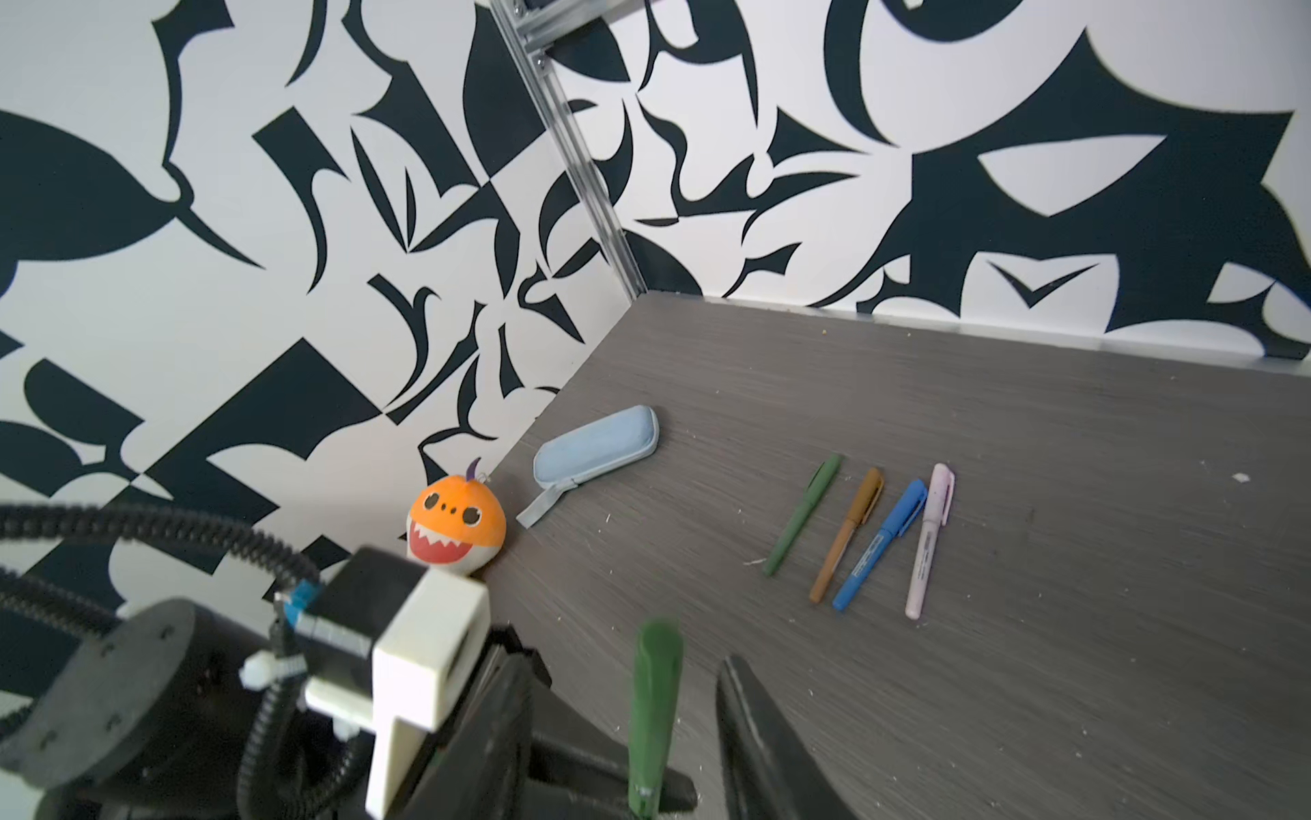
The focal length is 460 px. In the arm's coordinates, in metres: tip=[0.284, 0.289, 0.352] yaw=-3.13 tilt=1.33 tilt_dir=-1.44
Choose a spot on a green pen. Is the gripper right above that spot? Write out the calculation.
Green pen: at (830, 465)
Spot straight below the gripper: (653, 693)
Error right in the picture ~ 0.076 m
Error up in the picture ~ 0.287 m
Picture right, in the arm's axes = (cos(yaw), sin(yaw)) = (cos(-3.13), sin(-3.13)) = (-1.000, -0.012)
Picture up, in the arm's axes = (-sin(yaw), cos(yaw)) = (0.012, -1.000)
Move = error right * picture right + error up * picture up = 0.076 * (-1.000, -0.012) + 0.287 * (0.012, -1.000) = (-0.073, -0.288) m
New position = tip + move = (0.284, 0.289) + (-0.073, -0.288) = (0.211, 0.001) m
Distance to move = sqrt((-0.073)**2 + (-0.288)**2) = 0.297 m
Lined up (within 0.02 m)? 0.297 >= 0.02, so no
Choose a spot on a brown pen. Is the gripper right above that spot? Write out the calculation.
Brown pen: at (871, 488)
Spot straight below the gripper: (653, 693)
Error right in the picture ~ 0.104 m
Error up in the picture ~ 0.250 m
Picture right, in the arm's axes = (cos(yaw), sin(yaw)) = (cos(-3.13), sin(-3.13)) = (-1.000, -0.012)
Picture up, in the arm's axes = (-sin(yaw), cos(yaw)) = (0.012, -1.000)
Move = error right * picture right + error up * picture up = 0.104 * (-1.000, -0.012) + 0.250 * (0.012, -1.000) = (-0.101, -0.251) m
New position = tip + move = (0.284, 0.289) + (-0.101, -0.251) = (0.183, 0.038) m
Distance to move = sqrt((-0.101)**2 + (-0.251)**2) = 0.271 m
Lined up (within 0.02 m)? 0.271 >= 0.02, so no
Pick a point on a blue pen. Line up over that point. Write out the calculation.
Blue pen: at (908, 508)
Spot straight below the gripper: (653, 693)
Error right in the picture ~ 0.126 m
Error up in the picture ~ 0.223 m
Picture right, in the arm's axes = (cos(yaw), sin(yaw)) = (cos(-3.13), sin(-3.13)) = (-1.000, -0.012)
Picture up, in the arm's axes = (-sin(yaw), cos(yaw)) = (0.012, -1.000)
Move = error right * picture right + error up * picture up = 0.126 * (-1.000, -0.012) + 0.223 * (0.012, -1.000) = (-0.123, -0.225) m
New position = tip + move = (0.284, 0.289) + (-0.123, -0.225) = (0.161, 0.064) m
Distance to move = sqrt((-0.123)**2 + (-0.225)**2) = 0.256 m
Lined up before moving (within 0.02 m)? 0.256 >= 0.02, so no
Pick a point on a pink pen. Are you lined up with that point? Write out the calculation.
Pink pen: at (944, 480)
Spot straight below the gripper: (653, 693)
Error right in the picture ~ 0.164 m
Error up in the picture ~ 0.239 m
Picture right, in the arm's axes = (cos(yaw), sin(yaw)) = (cos(-3.13), sin(-3.13)) = (-1.000, -0.012)
Picture up, in the arm's axes = (-sin(yaw), cos(yaw)) = (0.012, -1.000)
Move = error right * picture right + error up * picture up = 0.164 * (-1.000, -0.012) + 0.239 * (0.012, -1.000) = (-0.161, -0.241) m
New position = tip + move = (0.284, 0.289) + (-0.161, -0.241) = (0.123, 0.048) m
Distance to move = sqrt((-0.161)**2 + (-0.241)**2) = 0.290 m
Lined up (within 0.02 m)? 0.290 >= 0.02, so no
